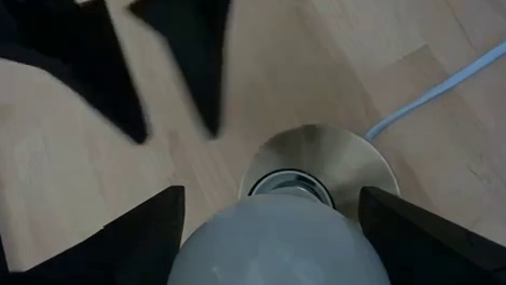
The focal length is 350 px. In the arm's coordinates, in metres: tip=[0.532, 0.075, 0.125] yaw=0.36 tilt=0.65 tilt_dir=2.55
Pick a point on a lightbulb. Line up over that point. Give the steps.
Lightbulb: pixel (279, 267)
Going straight down, the gripper lands at: (276, 201)
Gap right in the picture ≈ 0.011 m
Gap up in the picture ≈ -0.014 m
Picture right, in the arm's axes = (cos(yaw), sin(yaw)) = (cos(0.36), sin(0.36)) = (0.936, 0.352)
Picture up, in the arm's axes = (-sin(yaw), cos(yaw)) = (-0.352, 0.936)
Move = gap right × picture right + gap up × picture up = 0.011 × (0.936, 0.352) + (-0.014) × (-0.352, 0.936) = (0.015, -0.009) m
Goal = tip + move = (0.532, 0.075) + (0.015, -0.009) = (0.547, 0.066) m
Length of the move = √(0.015² + (-0.009)²) = 0.017 m
Lined up to begin with (within 0.02 m)? 0.017 < 0.02, so yes
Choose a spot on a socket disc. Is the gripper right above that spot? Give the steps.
Socket disc: pixel (319, 160)
Going straight down, the gripper lands at: (276, 201)
Gap right in the picture ≈ -0.012 m, ignoring height (the point only appears right of the landing spot because of the viewpoint)
Gap up in the picture ≈ 0.026 m
Picture right, in the arm's axes = (cos(yaw), sin(yaw)) = (cos(0.36), sin(0.36)) = (0.936, 0.352)
Picture up, in the arm's axes = (-sin(yaw), cos(yaw)) = (-0.352, 0.936)
Move = gap right × picture right + gap up × picture up = -0.012 × (0.936, 0.352) + 0.026 × (-0.352, 0.936) = (-0.020, 0.020) m
Goal = tip + move = (0.532, 0.075) + (-0.020, 0.020) = (0.512, 0.095) m
Length of the move = √((-0.020)² + 0.020²) = 0.028 m
Lined up (within 0.02 m)? 0.028 ≥ 0.02, so no
